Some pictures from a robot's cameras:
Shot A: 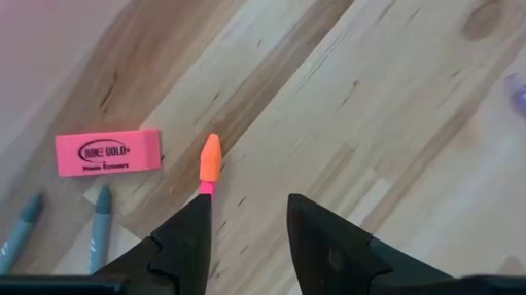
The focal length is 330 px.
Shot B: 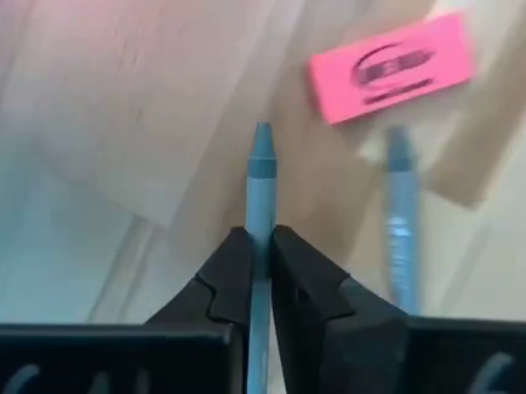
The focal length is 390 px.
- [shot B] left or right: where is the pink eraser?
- Right.
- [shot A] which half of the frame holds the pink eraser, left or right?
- Left.
